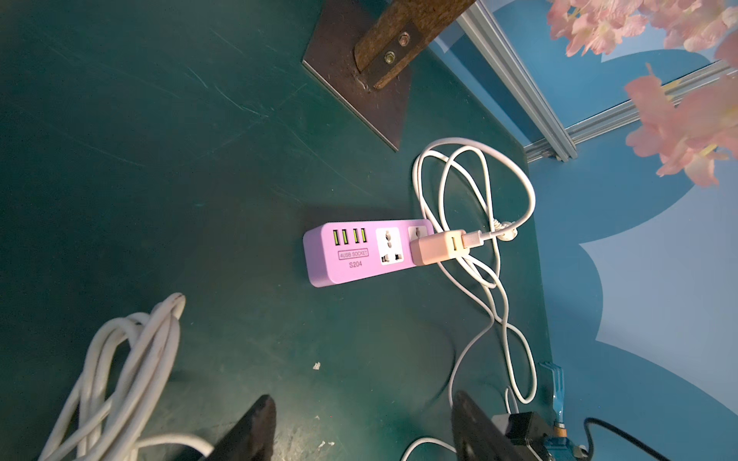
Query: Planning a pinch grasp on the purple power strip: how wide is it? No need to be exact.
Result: About 0.05m
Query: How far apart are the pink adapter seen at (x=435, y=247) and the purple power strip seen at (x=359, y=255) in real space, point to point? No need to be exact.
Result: About 0.08m
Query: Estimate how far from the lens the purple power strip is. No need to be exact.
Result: About 0.23m
